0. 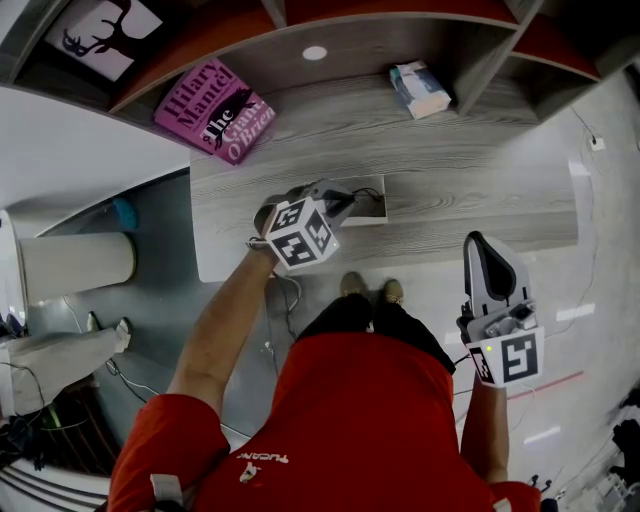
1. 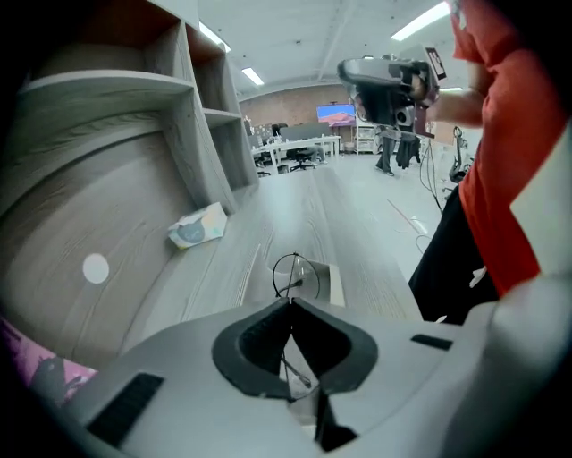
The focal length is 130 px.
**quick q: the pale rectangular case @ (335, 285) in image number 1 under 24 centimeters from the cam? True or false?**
True.

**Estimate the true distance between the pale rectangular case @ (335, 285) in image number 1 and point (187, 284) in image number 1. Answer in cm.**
My estimate is 23.9 centimeters.

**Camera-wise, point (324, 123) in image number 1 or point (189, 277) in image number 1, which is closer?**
Pretty sure it's point (189, 277) in image number 1.

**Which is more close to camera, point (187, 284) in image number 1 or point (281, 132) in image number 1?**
The closer one is point (187, 284) in image number 1.

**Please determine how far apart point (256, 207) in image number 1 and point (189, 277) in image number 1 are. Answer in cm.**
23.6 centimeters

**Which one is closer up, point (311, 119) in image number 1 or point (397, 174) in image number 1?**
That's point (397, 174) in image number 1.

